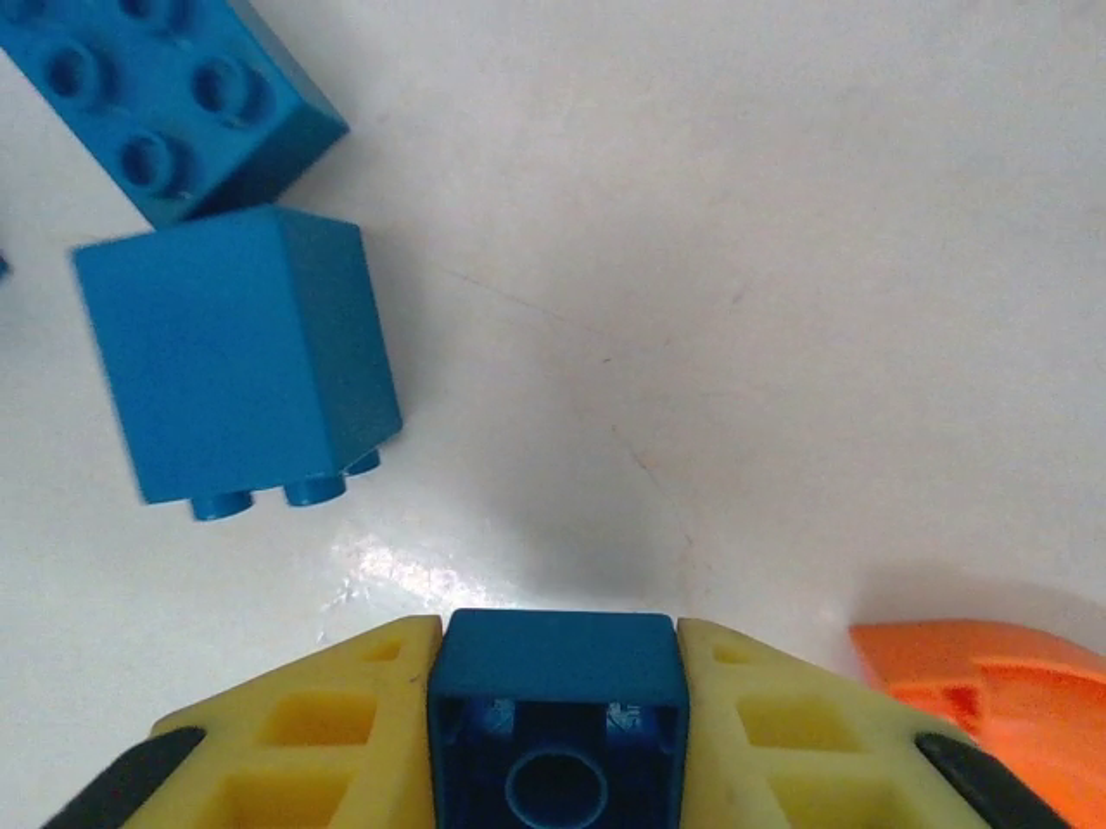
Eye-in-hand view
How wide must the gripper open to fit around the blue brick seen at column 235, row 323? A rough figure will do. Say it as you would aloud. Four centimetres.
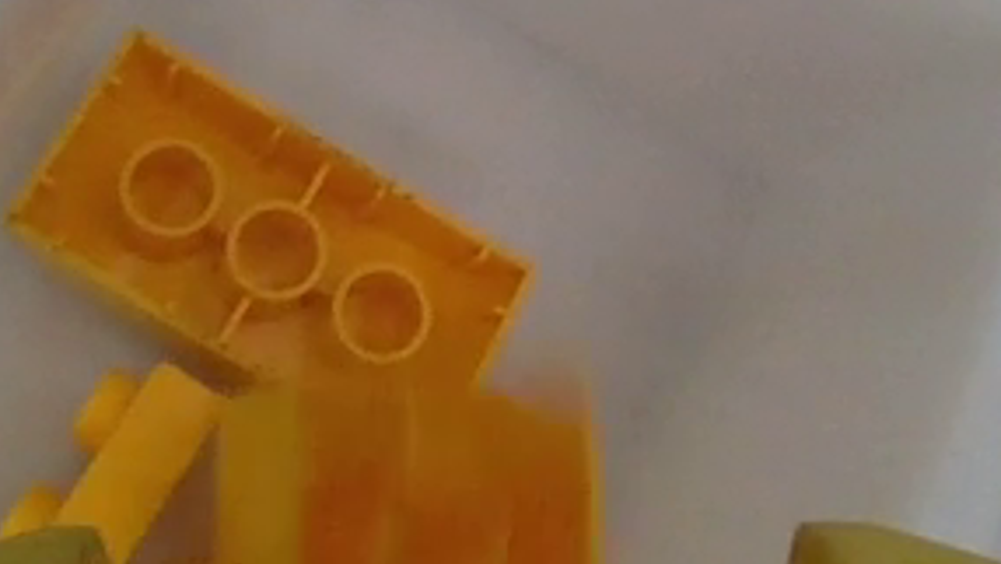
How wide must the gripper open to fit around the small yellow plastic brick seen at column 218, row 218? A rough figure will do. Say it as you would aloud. Three centimetres.
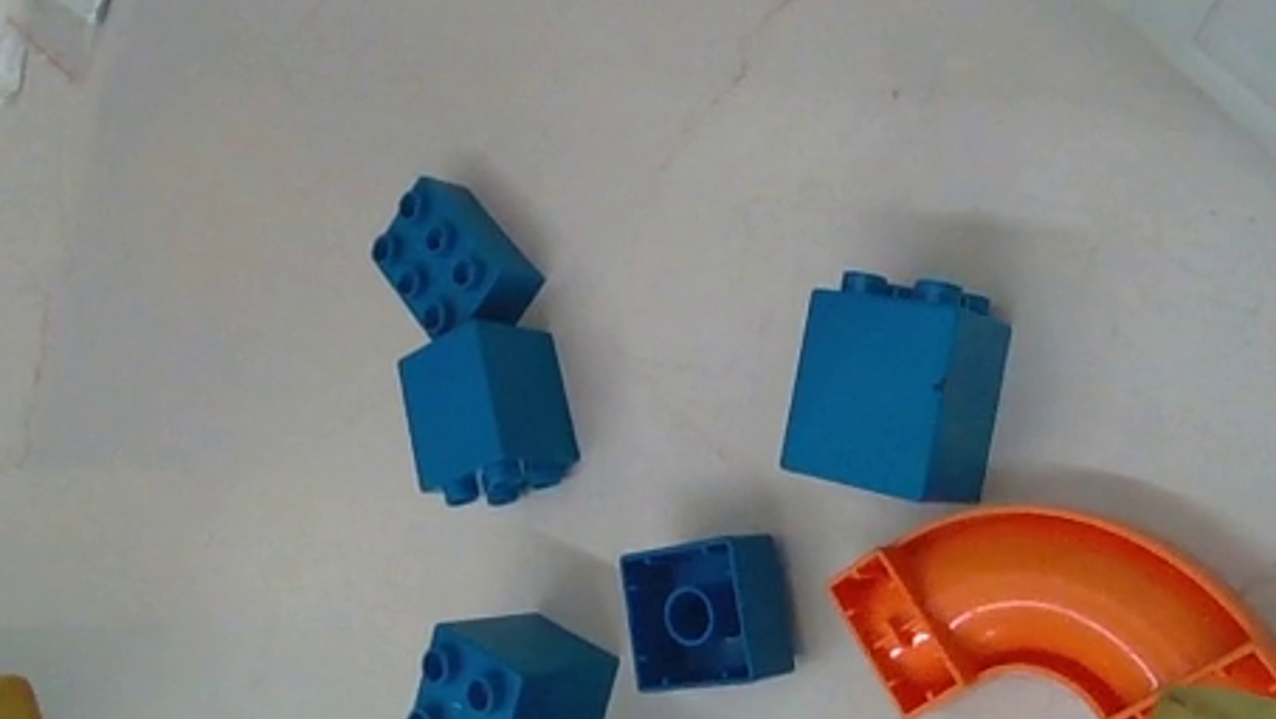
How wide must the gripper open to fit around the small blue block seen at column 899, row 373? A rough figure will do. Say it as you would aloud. Four centimetres.
